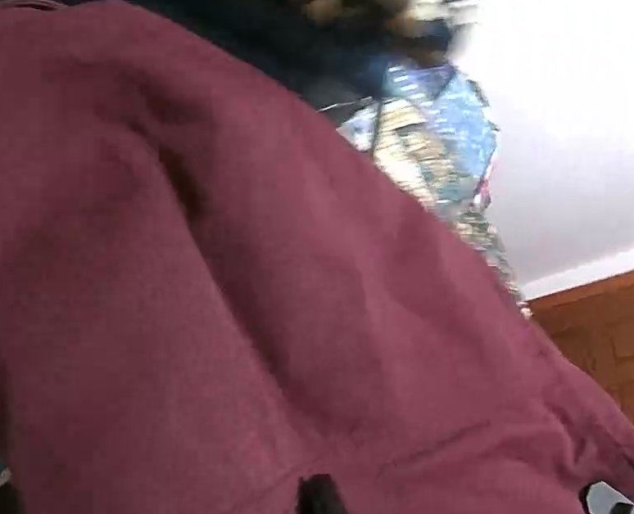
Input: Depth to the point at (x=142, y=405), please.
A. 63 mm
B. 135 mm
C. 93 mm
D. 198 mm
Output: C
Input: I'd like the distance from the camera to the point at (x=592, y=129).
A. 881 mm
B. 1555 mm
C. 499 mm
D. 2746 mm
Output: B
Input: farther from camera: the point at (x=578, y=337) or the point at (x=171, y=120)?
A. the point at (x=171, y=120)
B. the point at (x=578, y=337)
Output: B
